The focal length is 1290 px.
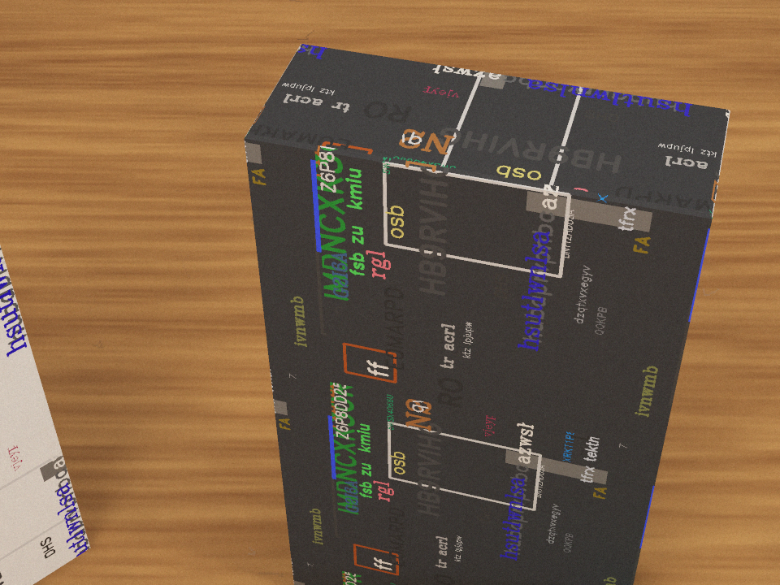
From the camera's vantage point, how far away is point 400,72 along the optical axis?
0.895ft

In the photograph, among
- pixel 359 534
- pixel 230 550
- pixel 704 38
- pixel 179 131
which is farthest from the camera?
pixel 704 38

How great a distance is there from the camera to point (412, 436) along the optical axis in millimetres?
308

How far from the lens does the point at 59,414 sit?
0.420 m

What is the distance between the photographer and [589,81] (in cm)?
55.1

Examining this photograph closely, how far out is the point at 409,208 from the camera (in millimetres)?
259

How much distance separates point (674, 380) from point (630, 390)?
10 mm

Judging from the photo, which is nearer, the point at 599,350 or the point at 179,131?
the point at 599,350

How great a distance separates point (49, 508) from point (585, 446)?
157 mm

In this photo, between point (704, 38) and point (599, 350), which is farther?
point (704, 38)

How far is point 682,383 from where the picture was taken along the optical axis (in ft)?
1.401

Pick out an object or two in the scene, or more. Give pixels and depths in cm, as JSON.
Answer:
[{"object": "box", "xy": [473, 315], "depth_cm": 27.5}]

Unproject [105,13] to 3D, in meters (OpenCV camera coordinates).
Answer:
(-0.131, -0.129, 0.594)

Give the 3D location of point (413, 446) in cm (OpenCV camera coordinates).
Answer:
(0.6, 3.7, 31.1)

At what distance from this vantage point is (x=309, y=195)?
0.264 meters

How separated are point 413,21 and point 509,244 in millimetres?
348

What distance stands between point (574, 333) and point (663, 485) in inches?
5.70

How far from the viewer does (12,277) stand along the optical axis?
467 mm
